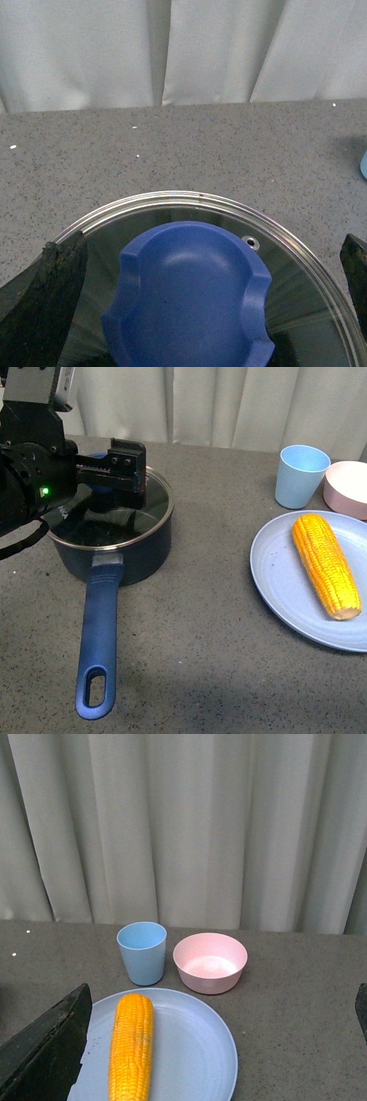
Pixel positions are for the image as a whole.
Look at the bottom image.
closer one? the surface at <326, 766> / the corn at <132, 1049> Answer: Weighing the surface at <326, 766> against the corn at <132, 1049> for camera distance, the nearer is the corn at <132, 1049>.
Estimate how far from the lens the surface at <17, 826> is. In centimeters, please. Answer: The distance between the lens and the surface at <17, 826> is 59.5 cm.
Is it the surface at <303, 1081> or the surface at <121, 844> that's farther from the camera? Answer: Comparing the surface at <121, 844> and the surface at <303, 1081>, the more distant object is the surface at <121, 844>.
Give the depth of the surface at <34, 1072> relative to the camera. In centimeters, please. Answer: Along the camera's viewing axis, the surface at <34, 1072> is 7.1 cm out.
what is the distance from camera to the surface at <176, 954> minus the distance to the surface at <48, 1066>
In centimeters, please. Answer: Measured from the camera, the surface at <176, 954> sits behind the surface at <48, 1066> by 46.0 cm.
